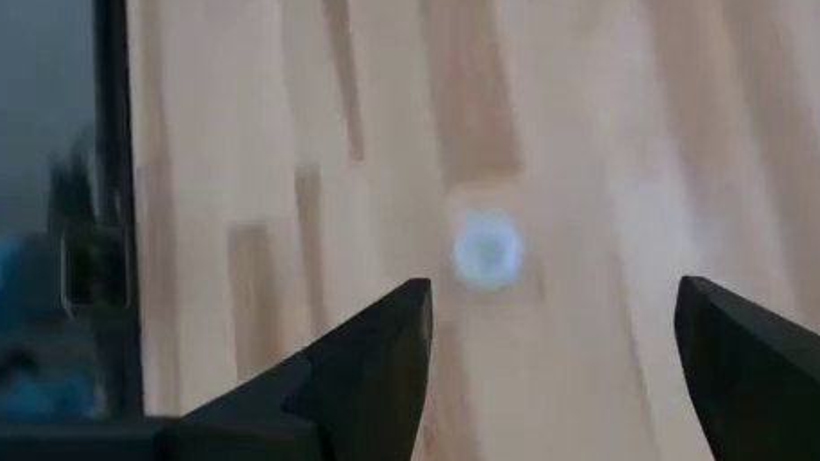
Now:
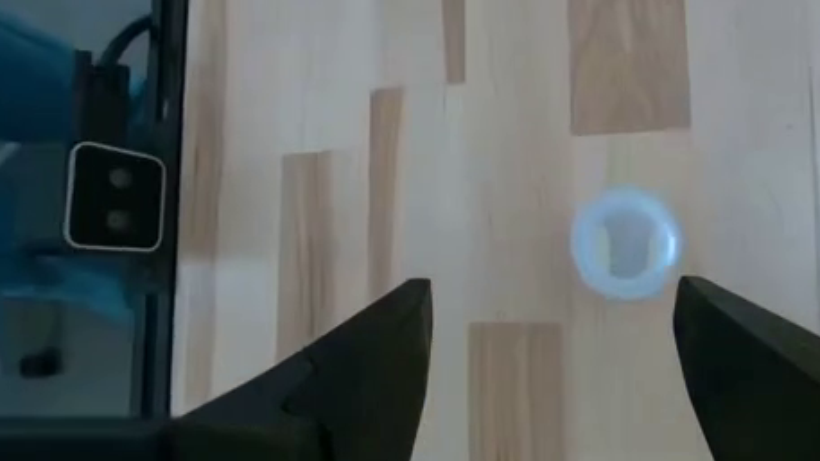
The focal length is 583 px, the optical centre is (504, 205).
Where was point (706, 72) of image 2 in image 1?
[530, 138]
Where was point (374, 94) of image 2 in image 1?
[297, 173]
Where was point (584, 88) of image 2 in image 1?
[451, 155]
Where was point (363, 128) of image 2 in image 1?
[291, 198]
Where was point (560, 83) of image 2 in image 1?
[435, 153]
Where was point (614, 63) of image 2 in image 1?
[470, 137]
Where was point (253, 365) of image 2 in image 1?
[217, 393]
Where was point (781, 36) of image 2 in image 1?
[574, 111]
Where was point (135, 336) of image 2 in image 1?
[105, 389]
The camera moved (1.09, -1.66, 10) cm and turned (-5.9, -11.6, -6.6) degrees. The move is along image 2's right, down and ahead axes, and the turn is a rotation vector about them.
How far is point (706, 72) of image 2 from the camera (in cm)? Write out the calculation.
Same point in image 1: (530, 138)
Lens distortion: small
Without the rotation = (530, 138) rotated by (5.9, 11.6, 6.6) degrees = (664, 84)
Disparity in x = 664 − 706 = -42 px
Pixels from centre = 664 − 504 = 160 px
Depth = (focal length × move right − pixels from centre × move ahead) ÷ disparity = (583 × 1.09 − 160 × 10) ÷ (-42) = (635.47 − 1600) ÷ (-42) = -964.53 ÷ (-42) = 23.0 cm
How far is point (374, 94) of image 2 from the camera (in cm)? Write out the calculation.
Same point in image 1: (297, 173)
Lens distortion: small
Without the rotation = (297, 173) rotated by (5.9, 11.6, 6.6) degrees = (429, 99)
Disparity in x = 429 − 374 = 55 px
Pixels from centre = 429 − 504 = -75 px
Depth = (focal length × move right − pixels from centre × move ahead) ÷ disparity = (583 × 1.09 − (-75) × 10) ÷ 55 = (635.47 − (-750)) ÷ 55 = 1385.47 ÷ 55 = 25.2 cm
